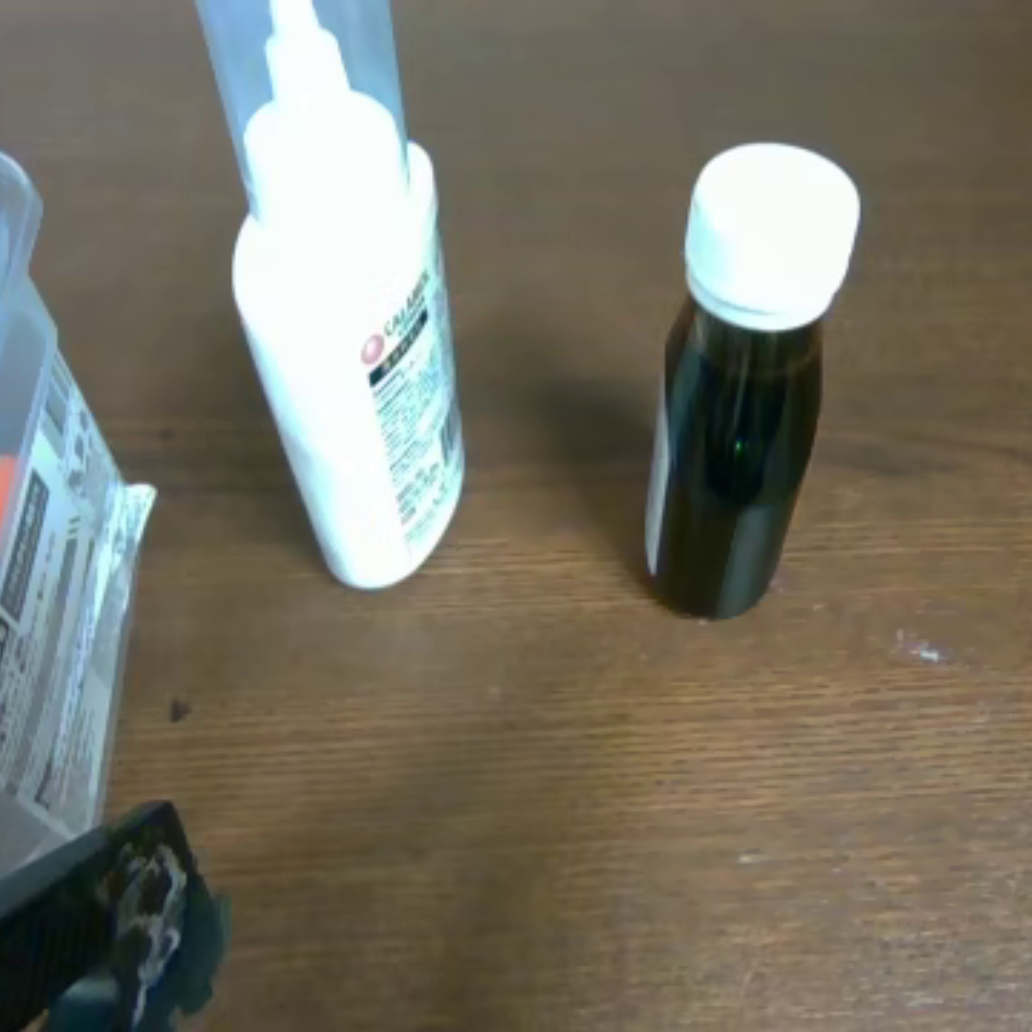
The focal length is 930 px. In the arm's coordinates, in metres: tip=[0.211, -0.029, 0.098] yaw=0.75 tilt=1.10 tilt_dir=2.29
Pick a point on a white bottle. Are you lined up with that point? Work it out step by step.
White bottle: pixel (336, 268)
Where the gripper would land, going straight down: below the picture
Error right in the picture: about -0.054 m
Error up in the picture: about 0.106 m
Picture right, in the arm's axes = (cos(yaw), sin(yaw)) = (cos(0.75), sin(0.75)) = (0.732, 0.682)
Picture up, in the arm's axes = (-sin(yaw), cos(yaw)) = (-0.682, 0.732)
Move = error right * picture right + error up * picture up = -0.054 * (0.732, 0.682) + 0.106 * (-0.682, 0.732) = (-0.112, 0.041) m
Goal = tip + move = (0.211, -0.029) + (-0.112, 0.041) = (0.099, 0.012) m
Distance to move = sqrt((-0.112)^2 + 0.041^2) = 0.119 m
Lined up (within 0.02 m)? 0.119 >= 0.02, so no
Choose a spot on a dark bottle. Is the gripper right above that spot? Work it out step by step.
Dark bottle: pixel (775, 210)
Where the gripper would land, going straight down: below the picture
Error right in the picture: about 0.024 m
Error up in the picture: about 0.111 m
Picture right, in the arm's axes = (cos(yaw), sin(yaw)) = (cos(0.75), sin(0.75)) = (0.732, 0.682)
Picture up, in the arm's axes = (-sin(yaw), cos(yaw)) = (-0.682, 0.732)
Move = error right * picture right + error up * picture up = 0.024 * (0.732, 0.682) + 0.111 * (-0.682, 0.732) = (-0.058, 0.098) m
Goal = tip + move = (0.211, -0.029) + (-0.058, 0.098) = (0.153, 0.069) m
Distance to move = sqrt((-0.058)^2 + 0.098^2) = 0.114 m
Lined up (within 0.02 m)? 0.114 >= 0.02, so no
